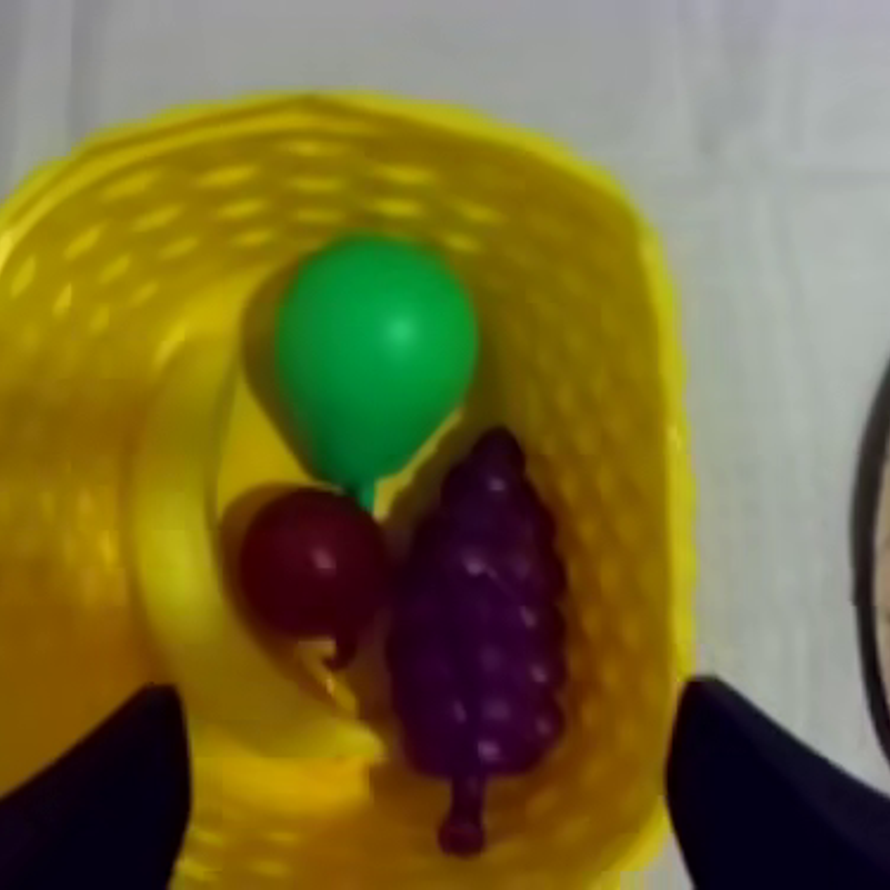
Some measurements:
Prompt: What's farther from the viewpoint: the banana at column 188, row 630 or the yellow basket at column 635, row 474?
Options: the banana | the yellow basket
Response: the banana

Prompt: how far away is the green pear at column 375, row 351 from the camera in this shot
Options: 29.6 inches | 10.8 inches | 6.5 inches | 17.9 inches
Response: 10.8 inches

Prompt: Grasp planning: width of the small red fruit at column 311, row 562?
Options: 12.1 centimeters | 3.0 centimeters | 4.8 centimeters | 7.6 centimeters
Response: 4.8 centimeters

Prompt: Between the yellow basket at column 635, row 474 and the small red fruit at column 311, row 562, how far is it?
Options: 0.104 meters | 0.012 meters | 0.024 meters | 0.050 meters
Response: 0.104 meters

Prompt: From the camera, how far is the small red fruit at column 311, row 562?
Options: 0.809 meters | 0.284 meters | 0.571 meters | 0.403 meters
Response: 0.284 meters

